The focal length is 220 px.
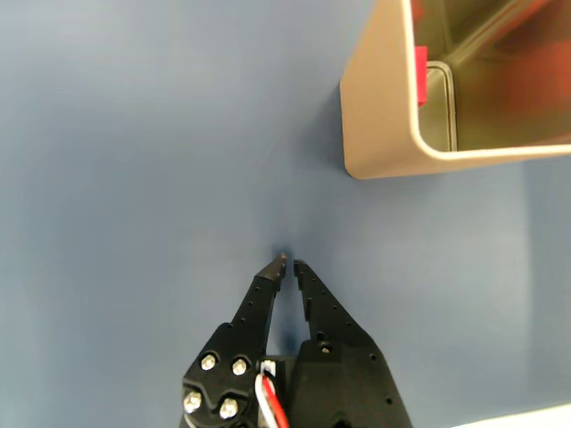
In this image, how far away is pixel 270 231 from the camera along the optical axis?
171 mm

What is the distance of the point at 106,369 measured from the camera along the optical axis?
0.570ft

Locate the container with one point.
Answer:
(384, 107)

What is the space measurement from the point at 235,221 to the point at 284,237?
4.0cm

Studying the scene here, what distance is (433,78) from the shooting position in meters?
0.169

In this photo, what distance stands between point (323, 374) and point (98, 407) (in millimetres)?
215

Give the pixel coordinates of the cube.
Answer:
(419, 76)

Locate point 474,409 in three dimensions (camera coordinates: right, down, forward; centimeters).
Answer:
(15.4, 15.4, 16.8)

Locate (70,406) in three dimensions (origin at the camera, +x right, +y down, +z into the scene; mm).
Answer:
(-171, 158, 174)

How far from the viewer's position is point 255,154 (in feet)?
0.562

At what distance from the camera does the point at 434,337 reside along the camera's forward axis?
16.8 centimetres

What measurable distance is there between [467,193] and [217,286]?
8.14 inches

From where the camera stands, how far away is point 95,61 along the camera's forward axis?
173 mm

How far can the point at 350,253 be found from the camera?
0.170 meters

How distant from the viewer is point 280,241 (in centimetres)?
17.1

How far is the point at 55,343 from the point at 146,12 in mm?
276
